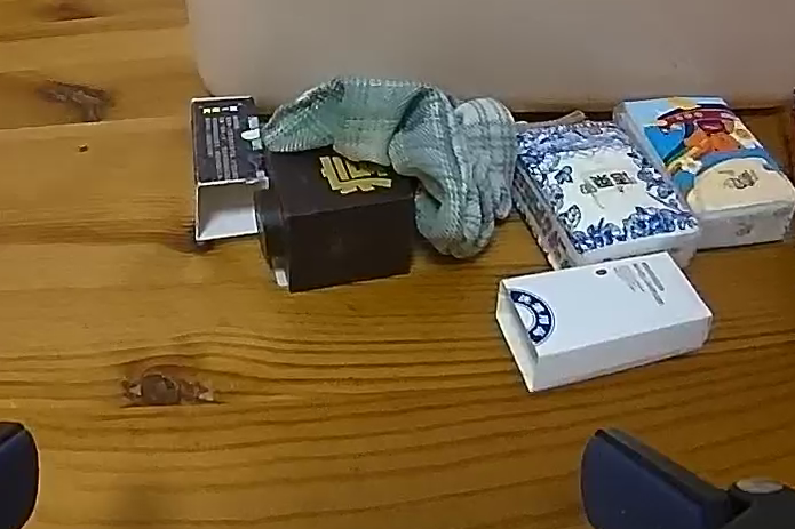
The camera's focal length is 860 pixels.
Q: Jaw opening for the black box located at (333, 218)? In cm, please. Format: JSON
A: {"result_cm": 4.7}
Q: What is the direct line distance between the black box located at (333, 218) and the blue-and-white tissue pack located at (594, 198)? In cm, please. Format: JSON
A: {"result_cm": 8.7}
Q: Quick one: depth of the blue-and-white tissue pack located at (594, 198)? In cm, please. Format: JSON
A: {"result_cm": 27.0}
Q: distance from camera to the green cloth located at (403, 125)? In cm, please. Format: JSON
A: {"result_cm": 25.5}
